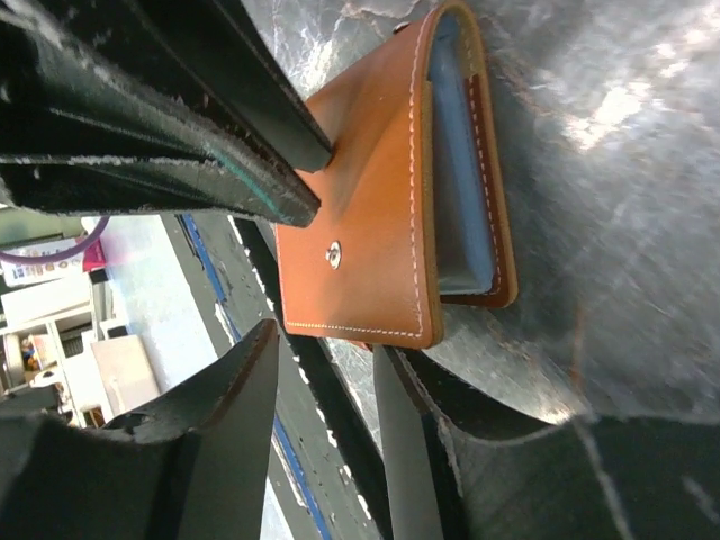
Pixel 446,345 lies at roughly 15 cm from the camera.
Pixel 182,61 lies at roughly 10 cm from the camera.
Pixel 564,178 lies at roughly 11 cm from the camera.
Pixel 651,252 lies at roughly 10 cm from the camera.
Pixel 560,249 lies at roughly 11 cm from the camera.
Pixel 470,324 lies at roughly 14 cm from the camera.
